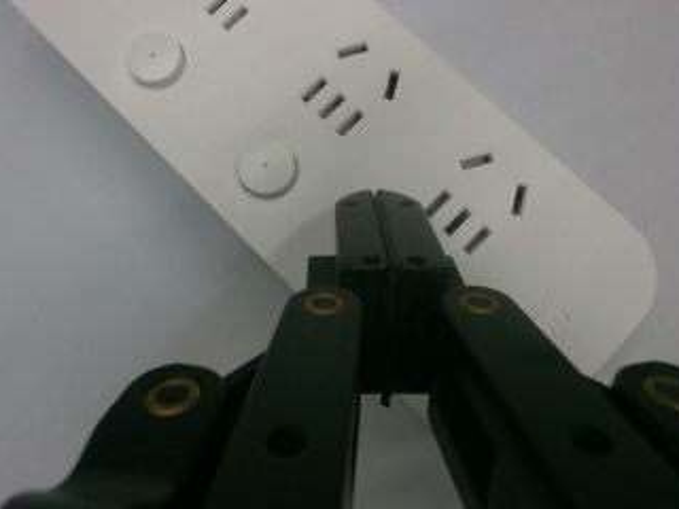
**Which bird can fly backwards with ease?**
The hummingbird can easily fly backwards.

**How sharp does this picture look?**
Slightly soft and grainy

**Taking 40 millimeters as the threshold, is the point at (412, 312) beyond it from the camera? Yes or no?**
Yes.

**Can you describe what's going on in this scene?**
A black two-fingered gripper with its fingers together is seen from above, over a white power strip. The strip lies diagonally on a plain pale surface, with its sockets and round buttons facing up.

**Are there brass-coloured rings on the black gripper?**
Yes, there are brass-coloured rings around the holes at its joints.

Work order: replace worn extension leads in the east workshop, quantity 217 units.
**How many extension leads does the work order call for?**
217 units

